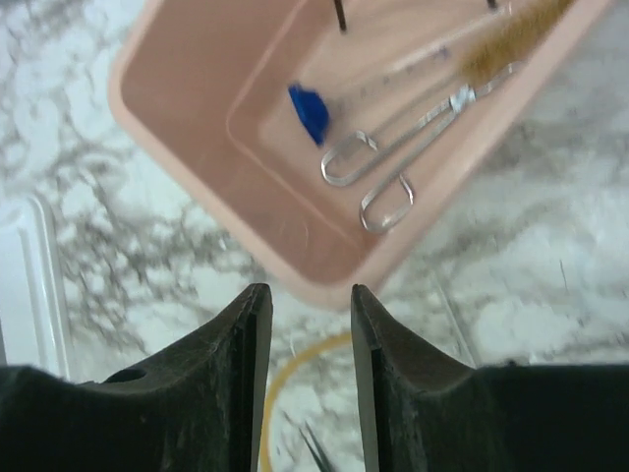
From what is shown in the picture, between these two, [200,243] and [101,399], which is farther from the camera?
[200,243]

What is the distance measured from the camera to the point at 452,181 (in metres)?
0.187

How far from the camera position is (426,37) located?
1.080 ft

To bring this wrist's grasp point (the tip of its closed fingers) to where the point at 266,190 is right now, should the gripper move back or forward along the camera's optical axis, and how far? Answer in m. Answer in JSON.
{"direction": "forward", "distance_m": 0.156}

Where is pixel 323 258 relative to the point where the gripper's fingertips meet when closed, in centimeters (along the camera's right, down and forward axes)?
(0.7, -0.6, 10.9)

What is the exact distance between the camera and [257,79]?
1.143 ft

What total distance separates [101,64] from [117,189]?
140 mm

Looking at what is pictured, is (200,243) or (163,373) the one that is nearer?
(163,373)

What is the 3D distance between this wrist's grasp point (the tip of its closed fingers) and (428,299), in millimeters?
207

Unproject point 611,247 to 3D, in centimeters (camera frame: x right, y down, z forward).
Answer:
(20.3, 0.8, 28.3)

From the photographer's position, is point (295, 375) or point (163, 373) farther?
point (295, 375)

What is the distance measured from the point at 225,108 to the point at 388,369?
1.015 ft

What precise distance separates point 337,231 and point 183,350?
9.59 inches

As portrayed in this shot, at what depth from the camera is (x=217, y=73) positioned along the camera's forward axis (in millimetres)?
317

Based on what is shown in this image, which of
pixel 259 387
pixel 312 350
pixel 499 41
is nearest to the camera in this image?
pixel 259 387

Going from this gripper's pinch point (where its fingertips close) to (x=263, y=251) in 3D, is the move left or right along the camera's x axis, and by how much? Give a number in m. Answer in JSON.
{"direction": "left", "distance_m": 0.025}

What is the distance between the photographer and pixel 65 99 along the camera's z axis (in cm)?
49.4

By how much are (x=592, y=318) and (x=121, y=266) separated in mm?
435

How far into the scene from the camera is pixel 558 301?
11.67 inches

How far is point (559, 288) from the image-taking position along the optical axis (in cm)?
29.6

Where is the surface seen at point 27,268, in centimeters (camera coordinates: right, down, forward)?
(-33.3, 3.8, 49.8)

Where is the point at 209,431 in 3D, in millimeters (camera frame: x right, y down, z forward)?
(-17, 32, 70)

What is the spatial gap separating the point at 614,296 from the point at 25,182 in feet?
2.013

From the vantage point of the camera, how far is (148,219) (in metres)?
0.444

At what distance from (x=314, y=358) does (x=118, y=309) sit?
0.231 m

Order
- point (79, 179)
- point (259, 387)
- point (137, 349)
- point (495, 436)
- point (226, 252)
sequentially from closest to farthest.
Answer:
point (495, 436) → point (259, 387) → point (226, 252) → point (137, 349) → point (79, 179)

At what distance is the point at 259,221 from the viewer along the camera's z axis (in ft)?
0.809
